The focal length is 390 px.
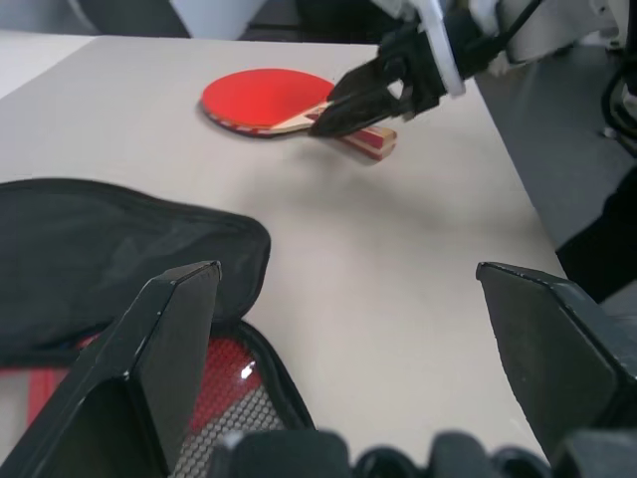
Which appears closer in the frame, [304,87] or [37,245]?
[37,245]

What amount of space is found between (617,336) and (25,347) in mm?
263

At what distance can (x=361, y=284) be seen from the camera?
0.866ft

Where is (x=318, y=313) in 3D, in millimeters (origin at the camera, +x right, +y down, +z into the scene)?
(1, 44, 246)

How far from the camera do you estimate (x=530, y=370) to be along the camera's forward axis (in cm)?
7.9

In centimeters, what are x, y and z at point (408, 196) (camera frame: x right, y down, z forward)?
(7.8, -3.9, 33.4)

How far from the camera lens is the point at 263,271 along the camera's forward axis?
258 mm

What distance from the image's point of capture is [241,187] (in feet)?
1.122

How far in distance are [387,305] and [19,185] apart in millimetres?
309

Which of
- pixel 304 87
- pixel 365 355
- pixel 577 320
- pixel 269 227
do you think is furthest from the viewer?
pixel 304 87

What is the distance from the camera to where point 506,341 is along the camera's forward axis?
9.0 centimetres

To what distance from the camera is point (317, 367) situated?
0.220 meters

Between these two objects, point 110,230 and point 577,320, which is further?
point 110,230

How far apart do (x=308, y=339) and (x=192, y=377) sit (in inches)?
6.18

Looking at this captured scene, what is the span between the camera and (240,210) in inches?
12.51

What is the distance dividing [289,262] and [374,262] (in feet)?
0.198

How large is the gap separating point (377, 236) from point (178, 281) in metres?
0.233

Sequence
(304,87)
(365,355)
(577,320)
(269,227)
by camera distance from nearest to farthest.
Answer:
1. (577,320)
2. (365,355)
3. (269,227)
4. (304,87)

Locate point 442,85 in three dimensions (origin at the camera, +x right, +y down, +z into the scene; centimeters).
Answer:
(8.8, -11.0, 27.3)

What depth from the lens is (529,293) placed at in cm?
8.0

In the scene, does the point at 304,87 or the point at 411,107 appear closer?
the point at 411,107

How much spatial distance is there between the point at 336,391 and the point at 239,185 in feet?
0.664

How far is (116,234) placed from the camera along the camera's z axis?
0.914 feet
